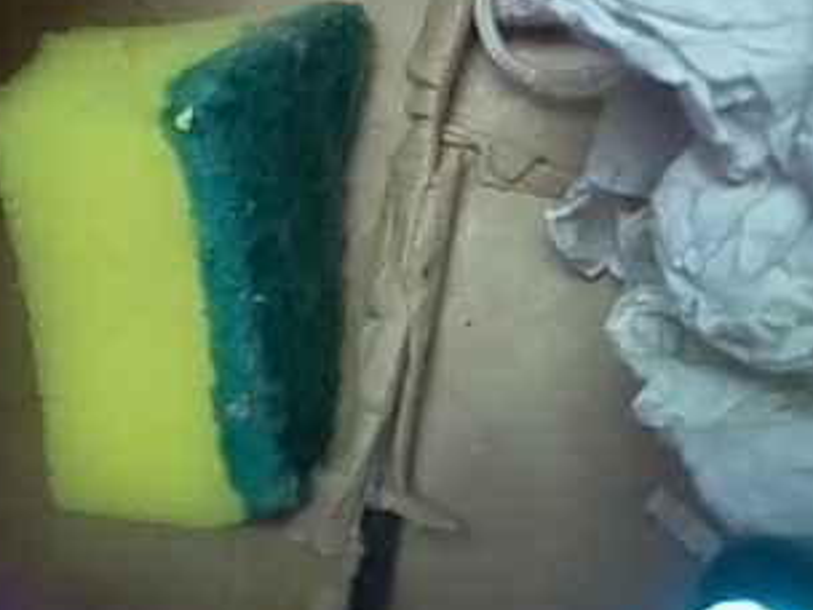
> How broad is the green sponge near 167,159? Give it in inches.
1.4 in
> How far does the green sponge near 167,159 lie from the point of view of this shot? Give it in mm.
82 mm
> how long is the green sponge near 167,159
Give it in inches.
2.1 in
